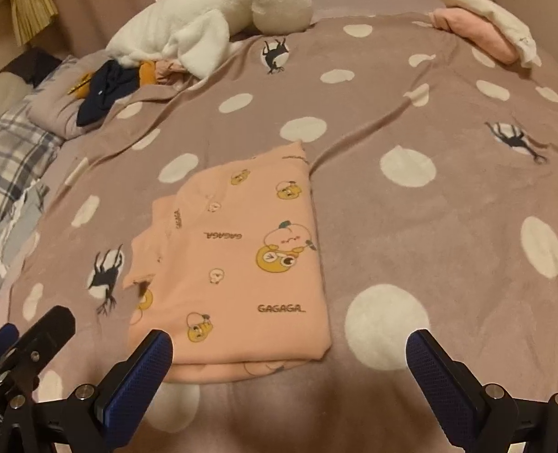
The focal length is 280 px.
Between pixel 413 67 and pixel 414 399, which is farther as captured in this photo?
pixel 413 67

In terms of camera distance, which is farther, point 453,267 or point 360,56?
point 360,56

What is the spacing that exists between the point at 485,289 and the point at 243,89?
53.5 cm

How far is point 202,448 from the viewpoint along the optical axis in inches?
6.41

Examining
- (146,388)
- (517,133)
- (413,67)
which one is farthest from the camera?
(413,67)

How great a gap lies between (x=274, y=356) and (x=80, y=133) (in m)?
0.900

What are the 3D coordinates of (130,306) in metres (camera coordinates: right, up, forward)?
(-0.159, -0.082, 0.261)

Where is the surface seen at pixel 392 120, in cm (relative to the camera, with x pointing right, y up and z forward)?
(15.6, 15.2, 35.0)

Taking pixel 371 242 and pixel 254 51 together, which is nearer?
pixel 371 242

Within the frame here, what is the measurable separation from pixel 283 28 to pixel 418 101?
377 millimetres

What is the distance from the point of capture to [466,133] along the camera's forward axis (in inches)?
11.98

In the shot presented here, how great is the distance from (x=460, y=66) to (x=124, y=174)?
68.5 centimetres

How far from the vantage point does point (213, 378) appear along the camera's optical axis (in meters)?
0.189

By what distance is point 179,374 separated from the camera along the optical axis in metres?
0.197

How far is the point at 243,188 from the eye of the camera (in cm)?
28.8

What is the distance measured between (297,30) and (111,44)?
0.555 meters

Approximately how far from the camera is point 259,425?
0.551 ft

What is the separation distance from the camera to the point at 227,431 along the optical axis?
0.554 ft

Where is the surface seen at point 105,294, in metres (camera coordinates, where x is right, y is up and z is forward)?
(-0.209, -0.075, 0.282)

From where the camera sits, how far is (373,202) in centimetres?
27.0

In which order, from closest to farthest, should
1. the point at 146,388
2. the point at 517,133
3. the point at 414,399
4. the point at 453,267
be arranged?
the point at 146,388 → the point at 414,399 → the point at 453,267 → the point at 517,133

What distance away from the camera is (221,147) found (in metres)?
0.405

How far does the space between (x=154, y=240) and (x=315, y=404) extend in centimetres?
21.5
